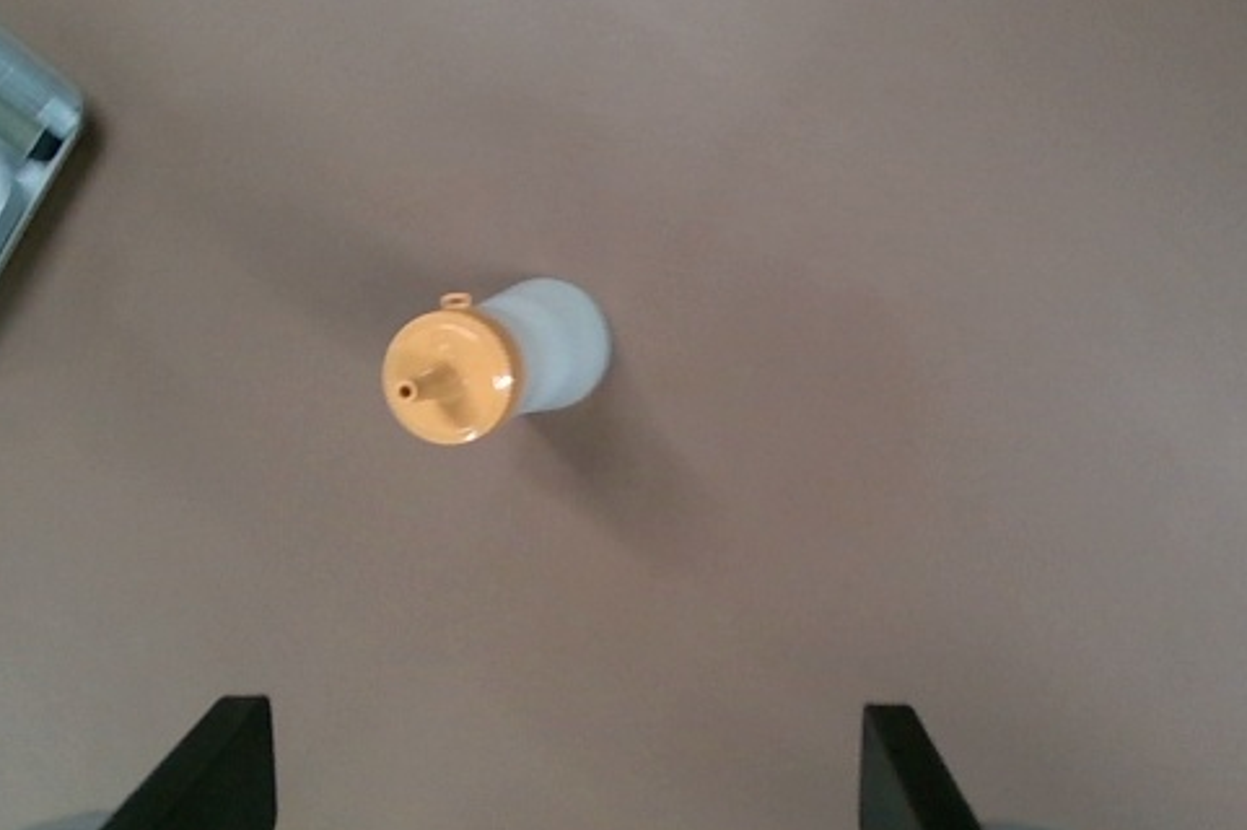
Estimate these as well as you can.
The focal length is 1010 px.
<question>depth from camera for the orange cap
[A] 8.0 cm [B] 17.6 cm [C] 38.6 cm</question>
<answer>C</answer>
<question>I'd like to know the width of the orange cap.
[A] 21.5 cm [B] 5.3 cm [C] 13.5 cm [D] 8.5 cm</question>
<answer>B</answer>
